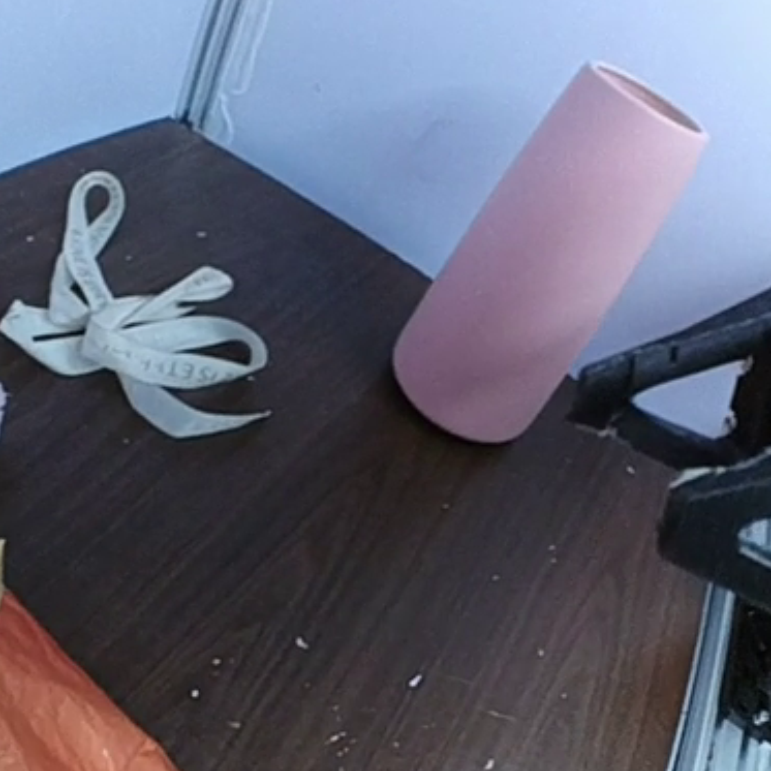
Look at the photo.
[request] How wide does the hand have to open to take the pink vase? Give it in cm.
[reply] About 10.5 centimeters
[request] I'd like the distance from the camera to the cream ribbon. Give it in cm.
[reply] About 44.1 centimeters
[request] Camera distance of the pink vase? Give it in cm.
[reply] About 39.5 centimeters
